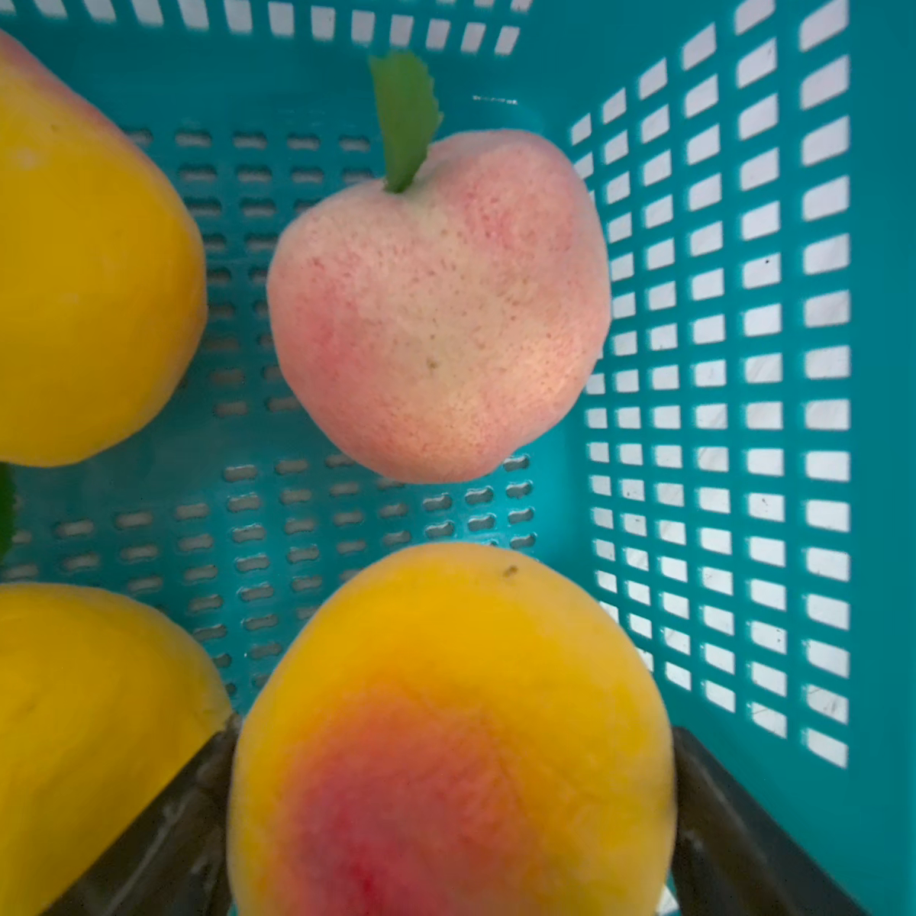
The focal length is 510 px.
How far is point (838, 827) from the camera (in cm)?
11.6
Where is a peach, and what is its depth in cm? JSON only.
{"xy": [437, 291], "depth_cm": 8.9}
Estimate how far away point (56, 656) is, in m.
0.092
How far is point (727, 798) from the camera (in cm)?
7.3
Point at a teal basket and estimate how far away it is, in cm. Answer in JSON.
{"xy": [753, 488], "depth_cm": 12.7}
